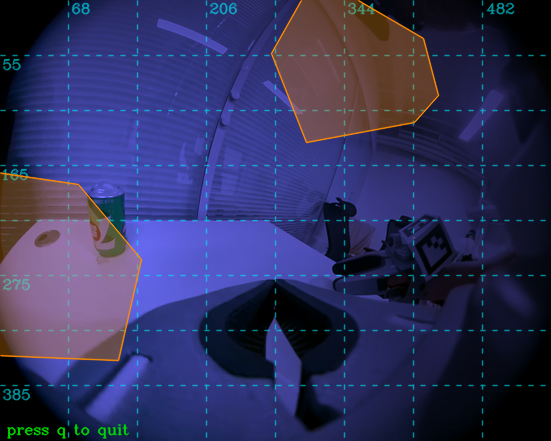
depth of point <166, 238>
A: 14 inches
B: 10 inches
B: 10 inches
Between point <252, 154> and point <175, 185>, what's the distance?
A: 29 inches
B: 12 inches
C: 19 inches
B: 12 inches
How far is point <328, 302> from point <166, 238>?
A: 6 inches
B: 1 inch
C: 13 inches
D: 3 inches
C: 13 inches
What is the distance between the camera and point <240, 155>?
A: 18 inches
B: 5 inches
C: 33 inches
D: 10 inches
A: 18 inches
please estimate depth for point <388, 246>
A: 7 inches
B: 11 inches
A: 7 inches
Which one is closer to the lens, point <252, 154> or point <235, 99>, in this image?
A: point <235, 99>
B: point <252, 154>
A: point <235, 99>
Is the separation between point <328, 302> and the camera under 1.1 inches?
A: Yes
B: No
B: No
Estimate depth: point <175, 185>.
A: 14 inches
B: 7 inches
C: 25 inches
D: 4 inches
A: 14 inches
